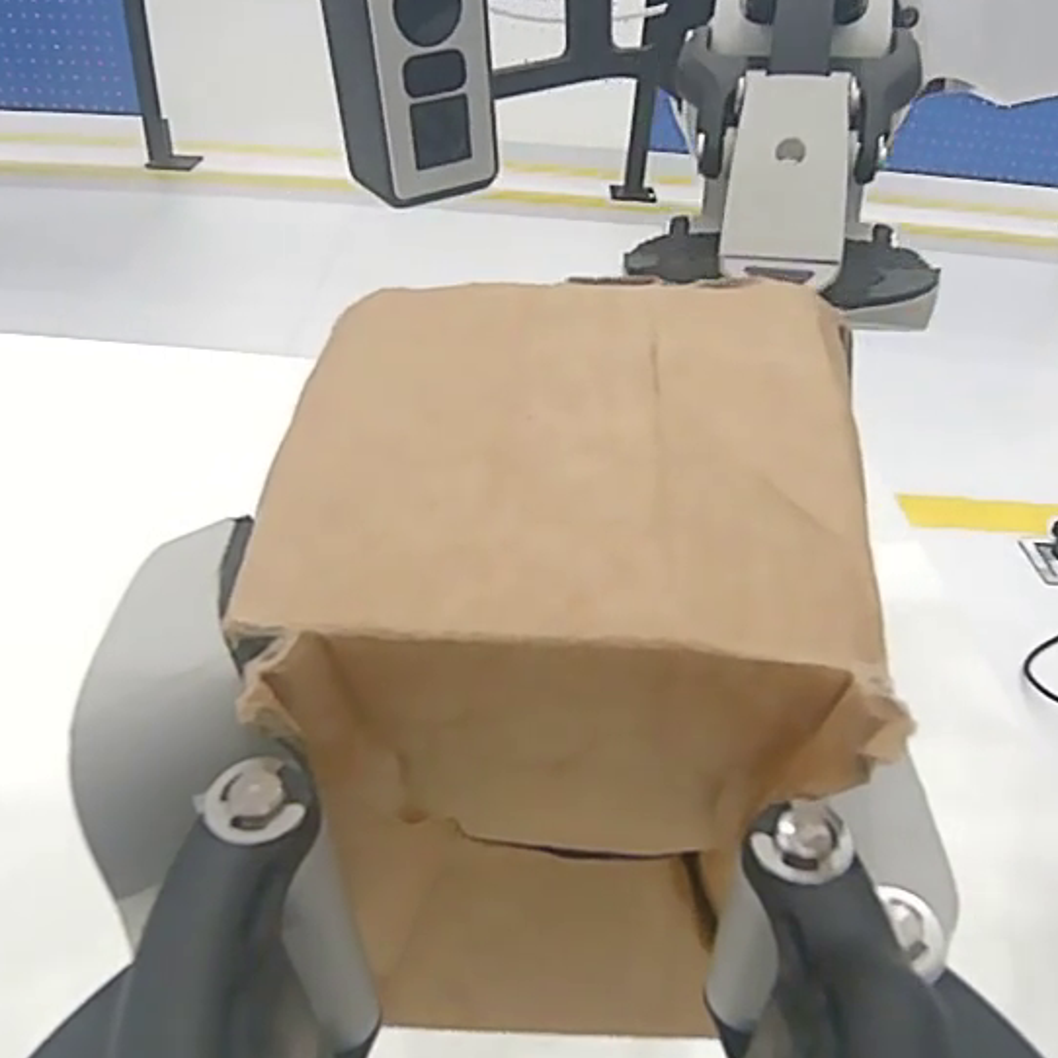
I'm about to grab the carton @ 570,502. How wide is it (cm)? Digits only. 6.7
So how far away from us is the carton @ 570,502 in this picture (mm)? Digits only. 107
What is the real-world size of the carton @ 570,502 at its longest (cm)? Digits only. 10.3
